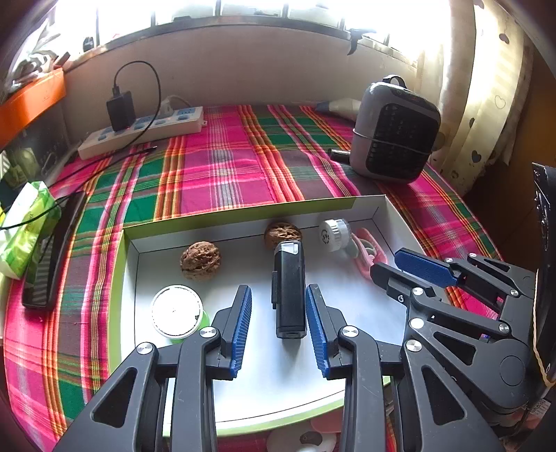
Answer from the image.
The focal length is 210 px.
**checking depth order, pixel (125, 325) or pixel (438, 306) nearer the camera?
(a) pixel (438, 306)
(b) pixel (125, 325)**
a

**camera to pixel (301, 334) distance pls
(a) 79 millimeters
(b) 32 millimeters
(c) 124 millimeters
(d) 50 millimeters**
c

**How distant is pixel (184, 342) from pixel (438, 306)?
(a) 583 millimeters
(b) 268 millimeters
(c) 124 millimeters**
c

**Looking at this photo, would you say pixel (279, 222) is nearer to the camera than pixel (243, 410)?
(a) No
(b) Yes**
a

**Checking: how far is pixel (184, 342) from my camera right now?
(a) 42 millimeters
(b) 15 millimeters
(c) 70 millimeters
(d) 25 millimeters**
c

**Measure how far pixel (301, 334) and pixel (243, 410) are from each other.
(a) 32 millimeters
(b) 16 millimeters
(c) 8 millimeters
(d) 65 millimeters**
d

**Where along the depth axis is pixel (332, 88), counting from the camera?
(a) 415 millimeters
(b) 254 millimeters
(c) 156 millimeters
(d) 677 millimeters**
a

